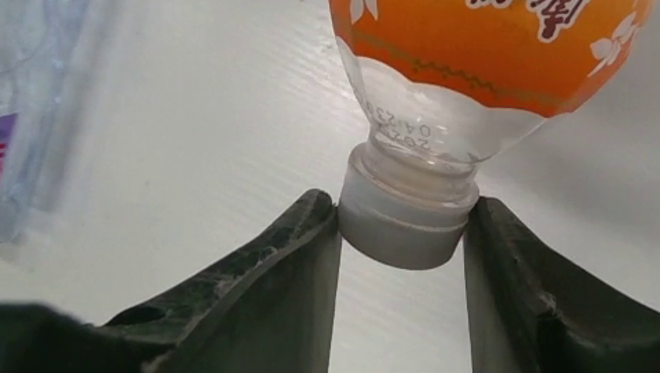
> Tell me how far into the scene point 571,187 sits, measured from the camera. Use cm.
20.1 cm from the camera.
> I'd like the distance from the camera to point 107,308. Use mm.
The depth is 301 mm.
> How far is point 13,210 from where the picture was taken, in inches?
It's roughly 10.4 in from the lens.
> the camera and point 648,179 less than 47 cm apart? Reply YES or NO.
YES
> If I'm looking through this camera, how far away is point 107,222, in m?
About 0.283 m.
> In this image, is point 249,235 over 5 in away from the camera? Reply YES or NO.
YES
